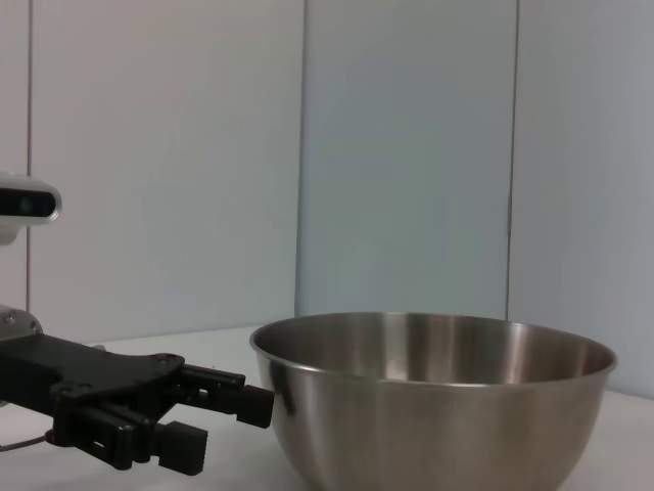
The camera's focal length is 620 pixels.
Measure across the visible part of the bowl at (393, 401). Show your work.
Real size: about 16.6 cm
Edge pixels: (275, 402), (600, 402)
Apparent size = 600 - 275 = 325 px
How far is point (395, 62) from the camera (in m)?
0.82
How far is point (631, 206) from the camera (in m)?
0.61
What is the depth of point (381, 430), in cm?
29.1
